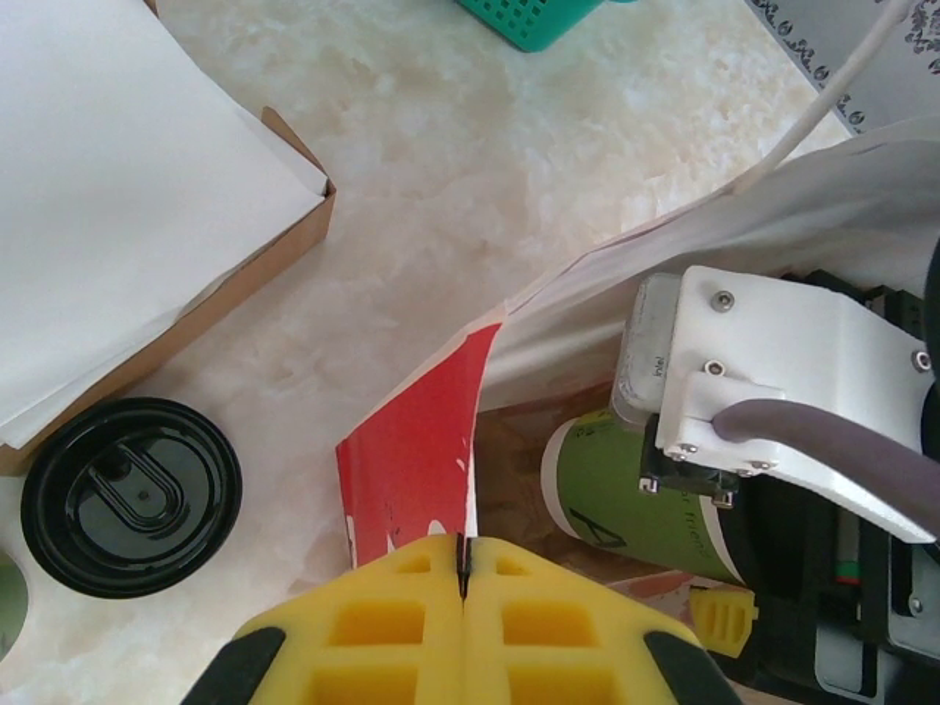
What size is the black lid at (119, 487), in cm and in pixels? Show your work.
Physical span ≈ 8.7 cm
Edge pixels: (62, 430), (199, 568)
Span in pixels = sqrt((199 - 62)^2 + (568 - 430)^2) = 194 px
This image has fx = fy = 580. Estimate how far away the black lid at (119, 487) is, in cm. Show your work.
Distance = focal length * physical span / span in pixels = 580 * 8.7 / 194 = 26.0 cm
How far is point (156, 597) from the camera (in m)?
0.29
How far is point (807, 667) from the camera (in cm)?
14.3
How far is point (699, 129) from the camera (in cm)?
47.4
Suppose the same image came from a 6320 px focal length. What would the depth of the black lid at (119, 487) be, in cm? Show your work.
Distance = focal length * physical span / span in pixels = 6320 * 8.7 / 194 = 283.4 cm
